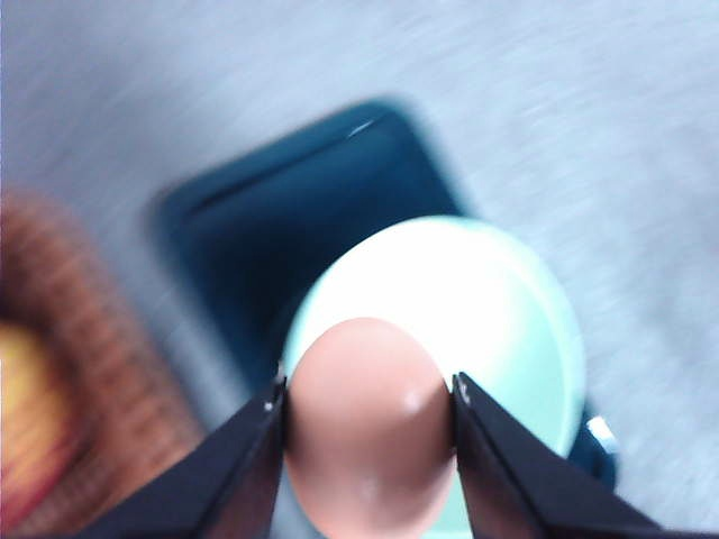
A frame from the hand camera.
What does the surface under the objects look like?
A mottled grey surface
Which one is more distant from the lens: the spot at (x=45, y=156) or the spot at (x=489, y=85)?
That's the spot at (x=489, y=85).
the depth at the bowl @ (x=494, y=304)? Round it.
Approximately 11 inches.
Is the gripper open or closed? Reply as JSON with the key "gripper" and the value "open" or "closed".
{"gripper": "open"}
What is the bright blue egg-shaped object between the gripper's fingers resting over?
It's pinkish-brown, not blue, and it's over a pale round dish.
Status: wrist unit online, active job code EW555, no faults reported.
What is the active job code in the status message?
EW555
